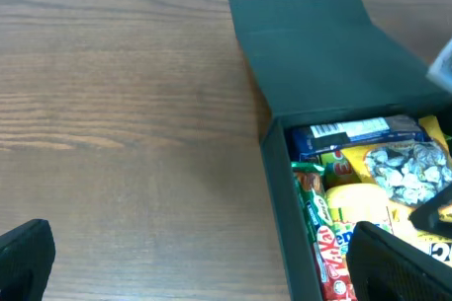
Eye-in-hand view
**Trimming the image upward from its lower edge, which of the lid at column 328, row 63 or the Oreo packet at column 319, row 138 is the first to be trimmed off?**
the Oreo packet

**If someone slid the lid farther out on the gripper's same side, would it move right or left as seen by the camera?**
right

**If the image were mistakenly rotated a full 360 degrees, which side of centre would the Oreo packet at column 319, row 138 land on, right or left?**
right

